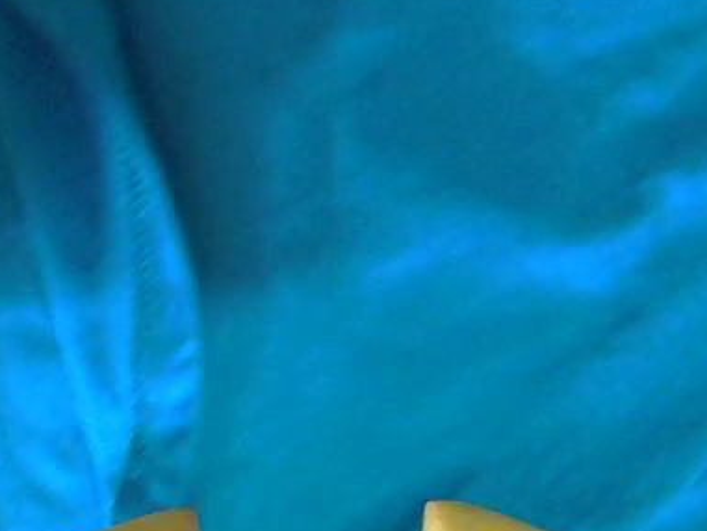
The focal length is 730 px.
Tell me the distance from the camera to pixel (628, 314). Measure in inches. Tell me briefly.
6.9 inches.
How far into the scene is pixel (372, 203), counting from the camera in inches? Tell me briefly.
Estimated at 5.8 inches.
So is pixel (683, 28) further from the camera than 3 inches, would you say? (yes/no)
yes
how far apart pixel (372, 203) and pixel (329, 459)
Measure in inches. Tell me briefly.
My estimate is 2.4 inches.
Find out if pixel (355, 69) is farther than 3 inches from the camera
(yes/no)
yes
